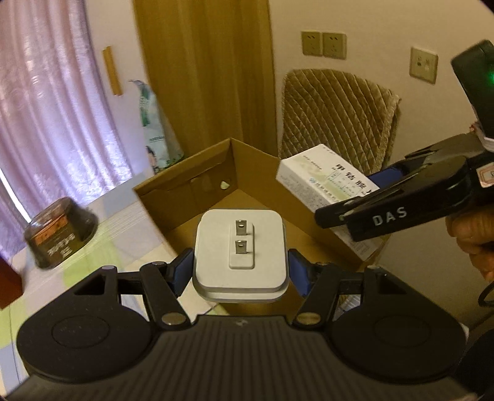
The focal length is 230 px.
Operator: How far off is the white plug adapter from whoever took this picture? Roughly is fine. Say it as you would aloud.
Robot: One hundred twenty-eight millimetres
Operator: Find the true width of the white plug adapter. Roughly is fine. Say it as you would aloud.
Robot: Fifty-five millimetres
